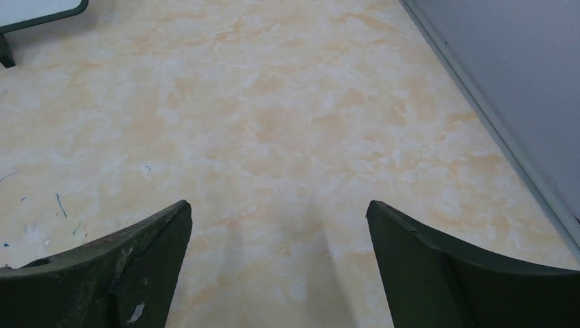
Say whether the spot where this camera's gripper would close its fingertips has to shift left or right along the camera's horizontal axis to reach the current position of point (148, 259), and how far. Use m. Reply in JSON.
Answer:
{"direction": "left", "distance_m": 0.044}

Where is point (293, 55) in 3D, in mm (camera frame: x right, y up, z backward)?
(3, 125, -331)

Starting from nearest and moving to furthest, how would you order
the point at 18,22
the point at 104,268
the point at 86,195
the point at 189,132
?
the point at 104,268
the point at 86,195
the point at 189,132
the point at 18,22

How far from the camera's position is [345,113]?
28.7 cm

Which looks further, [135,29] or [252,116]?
[135,29]

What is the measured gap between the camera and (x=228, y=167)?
0.25 m

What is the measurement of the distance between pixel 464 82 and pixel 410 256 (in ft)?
1.00

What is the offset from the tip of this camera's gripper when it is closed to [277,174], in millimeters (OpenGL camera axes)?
(-7, 13, -97)

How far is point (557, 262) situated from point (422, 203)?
102mm

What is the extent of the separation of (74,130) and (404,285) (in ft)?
0.94

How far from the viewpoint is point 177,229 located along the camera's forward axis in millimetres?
127

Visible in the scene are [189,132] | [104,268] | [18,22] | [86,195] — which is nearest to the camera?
[104,268]

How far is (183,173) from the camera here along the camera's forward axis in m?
0.24

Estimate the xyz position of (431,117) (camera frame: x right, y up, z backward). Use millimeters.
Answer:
(139, 48, -289)

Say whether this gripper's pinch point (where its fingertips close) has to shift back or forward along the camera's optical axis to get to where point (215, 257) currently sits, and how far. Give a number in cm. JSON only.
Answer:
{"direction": "forward", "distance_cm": 5.8}

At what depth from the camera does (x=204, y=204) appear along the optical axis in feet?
0.75

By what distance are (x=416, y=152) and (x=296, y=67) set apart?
0.15 meters

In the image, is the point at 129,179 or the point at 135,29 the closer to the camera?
the point at 129,179

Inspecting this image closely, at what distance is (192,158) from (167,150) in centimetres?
2.4

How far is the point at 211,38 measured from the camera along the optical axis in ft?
1.11

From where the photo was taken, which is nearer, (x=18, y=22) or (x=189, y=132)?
(x=189, y=132)

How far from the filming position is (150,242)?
4.02 inches

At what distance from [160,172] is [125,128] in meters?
0.06

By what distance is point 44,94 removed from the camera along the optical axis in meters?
0.28

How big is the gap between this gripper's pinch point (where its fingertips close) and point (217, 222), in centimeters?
9.1

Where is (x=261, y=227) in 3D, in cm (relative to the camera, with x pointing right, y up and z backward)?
(-2.1, -4.6, -22.1)

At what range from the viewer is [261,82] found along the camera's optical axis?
0.30m
